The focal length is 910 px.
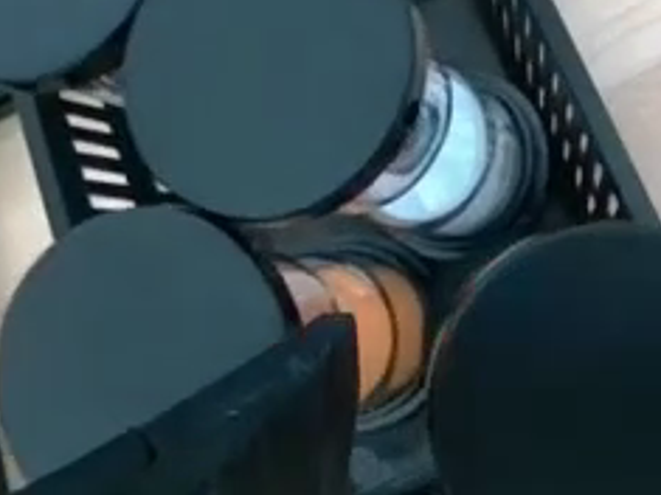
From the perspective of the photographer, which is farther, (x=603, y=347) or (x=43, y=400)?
(x=43, y=400)

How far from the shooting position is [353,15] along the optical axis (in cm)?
12.8

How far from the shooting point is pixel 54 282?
0.479 feet

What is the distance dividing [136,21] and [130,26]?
0.038 feet

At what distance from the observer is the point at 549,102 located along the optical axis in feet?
0.606

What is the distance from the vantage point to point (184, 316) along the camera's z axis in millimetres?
137

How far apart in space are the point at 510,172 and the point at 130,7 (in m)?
0.081

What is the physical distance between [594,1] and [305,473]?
0.548 ft

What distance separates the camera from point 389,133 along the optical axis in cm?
12.4

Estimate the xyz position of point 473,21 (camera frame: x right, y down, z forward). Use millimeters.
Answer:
(37, -58, 228)

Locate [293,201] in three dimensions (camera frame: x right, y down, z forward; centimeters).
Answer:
(-0.5, -0.7, 12.8)

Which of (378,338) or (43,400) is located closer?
(43,400)

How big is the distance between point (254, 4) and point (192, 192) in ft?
0.094

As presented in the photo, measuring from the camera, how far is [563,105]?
176 mm

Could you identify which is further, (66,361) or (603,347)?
(66,361)

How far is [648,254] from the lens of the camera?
0.322 feet

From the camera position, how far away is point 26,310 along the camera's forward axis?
0.483 feet

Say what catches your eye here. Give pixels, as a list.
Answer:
- black lids (614,406)
- black basket (516,63)
